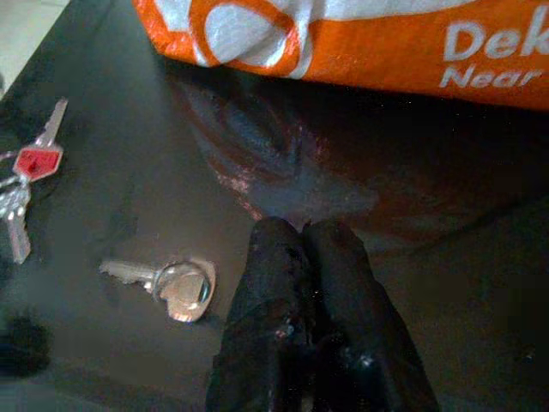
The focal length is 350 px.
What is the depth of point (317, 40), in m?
0.152
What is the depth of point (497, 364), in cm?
13.2
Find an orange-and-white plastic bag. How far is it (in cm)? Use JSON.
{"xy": [479, 51], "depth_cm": 13.5}
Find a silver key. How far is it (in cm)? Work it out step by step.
Pixel: (14, 201)
Endpoints: (14, 188), (15, 262)
Size in pixels = √((15 − 14)² + (262 − 188)²) = 74 px
True size ≈ 3.6 cm
Depth = focal length × true size ÷ size in pixels = 350 × 3.6 ÷ 74 = 17.0 cm
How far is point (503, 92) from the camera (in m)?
0.152
